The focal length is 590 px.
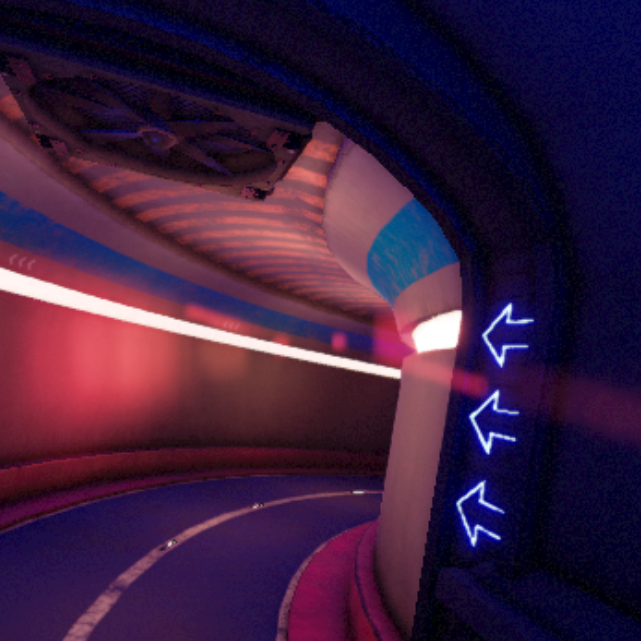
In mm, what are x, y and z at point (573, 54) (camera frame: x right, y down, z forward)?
(2813, -2942, 6738)

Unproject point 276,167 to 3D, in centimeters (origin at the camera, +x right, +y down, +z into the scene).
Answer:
(-96, -328, 1292)

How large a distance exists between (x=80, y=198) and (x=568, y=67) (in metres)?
16.2

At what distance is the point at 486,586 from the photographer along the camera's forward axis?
26.0ft

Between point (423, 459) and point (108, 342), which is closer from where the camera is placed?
point (423, 459)

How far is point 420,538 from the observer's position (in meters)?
12.6

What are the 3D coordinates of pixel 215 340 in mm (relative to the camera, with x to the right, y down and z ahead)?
(-6489, 1333, 36280)

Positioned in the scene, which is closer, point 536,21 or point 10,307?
point 536,21

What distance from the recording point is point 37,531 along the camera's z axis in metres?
19.4

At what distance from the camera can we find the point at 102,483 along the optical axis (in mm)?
27111

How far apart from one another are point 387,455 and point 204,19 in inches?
1676

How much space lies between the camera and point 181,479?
30969 millimetres

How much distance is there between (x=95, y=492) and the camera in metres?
25.2

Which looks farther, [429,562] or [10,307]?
[10,307]

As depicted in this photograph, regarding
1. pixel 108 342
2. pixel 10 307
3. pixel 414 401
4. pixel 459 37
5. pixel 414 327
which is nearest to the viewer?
pixel 459 37

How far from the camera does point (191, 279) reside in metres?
30.3

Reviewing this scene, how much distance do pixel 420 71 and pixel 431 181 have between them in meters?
2.54

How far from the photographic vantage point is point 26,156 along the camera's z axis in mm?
15675

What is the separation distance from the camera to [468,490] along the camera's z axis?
9.58 metres

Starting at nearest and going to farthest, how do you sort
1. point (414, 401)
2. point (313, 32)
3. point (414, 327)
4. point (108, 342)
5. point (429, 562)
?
point (313, 32) → point (429, 562) → point (414, 401) → point (414, 327) → point (108, 342)

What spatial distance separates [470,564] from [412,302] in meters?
7.39

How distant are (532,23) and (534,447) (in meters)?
5.20

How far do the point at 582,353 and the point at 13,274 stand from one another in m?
20.3
